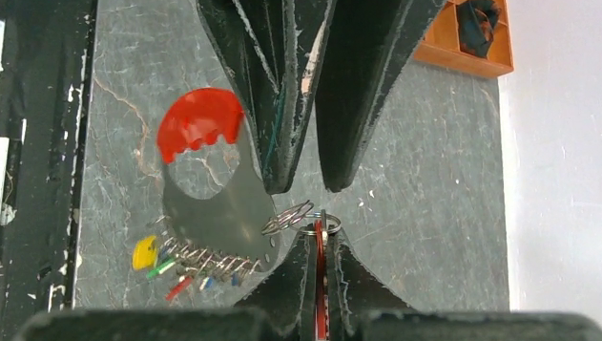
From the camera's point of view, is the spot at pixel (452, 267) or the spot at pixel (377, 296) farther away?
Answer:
The spot at pixel (452, 267)
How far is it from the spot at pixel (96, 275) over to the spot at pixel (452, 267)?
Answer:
~51.2 centimeters
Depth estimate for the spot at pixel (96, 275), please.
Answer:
~37.0 centimeters
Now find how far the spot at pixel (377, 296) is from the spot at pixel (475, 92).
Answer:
~75.6 centimeters
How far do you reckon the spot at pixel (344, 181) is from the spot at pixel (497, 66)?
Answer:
~67.6 centimeters
